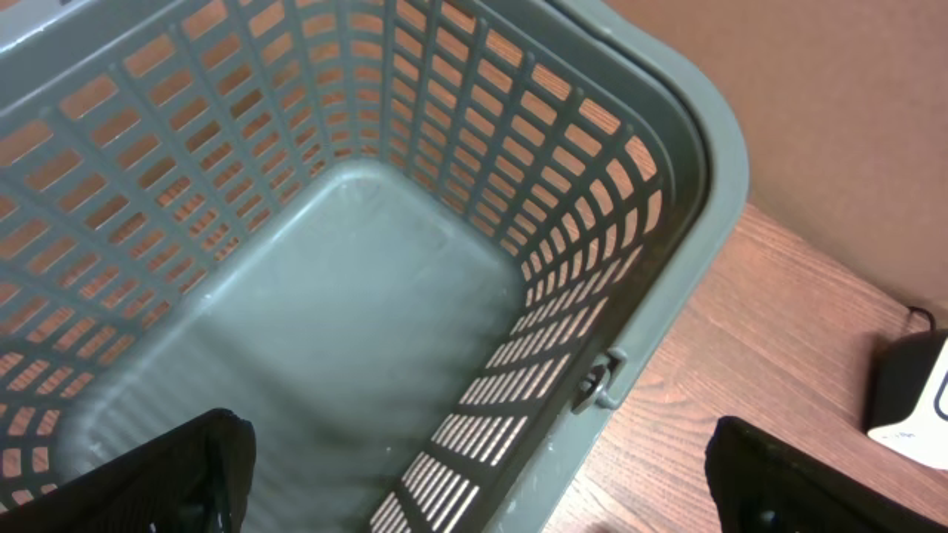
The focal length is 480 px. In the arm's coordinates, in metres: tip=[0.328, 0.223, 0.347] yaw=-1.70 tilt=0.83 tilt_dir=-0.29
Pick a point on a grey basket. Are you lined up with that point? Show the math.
Grey basket: at (371, 209)
Going straight down, the gripper lands at: (403, 447)
Gap right in the image ≈ -0.044 m
Gap up in the image ≈ 0.215 m
Image right, in the arm's axes = (cos(yaw), sin(yaw)) = (cos(-1.70), sin(-1.70)) = (-0.129, -0.992)
Image up, in the arm's axes = (-sin(yaw), cos(yaw)) = (0.992, -0.129)
Move = gap right × image right + gap up × image up = -0.044 × (-0.129, -0.992) + 0.215 × (0.992, -0.129) = (0.219, 0.016) m
Goal = tip + move = (0.328, 0.223) + (0.219, 0.016) = (0.547, 0.239) m
Length of the move = √(0.219² + 0.016²) = 0.220 m
Lined up (within 0.02 m)? 0.220 ≥ 0.02, so no
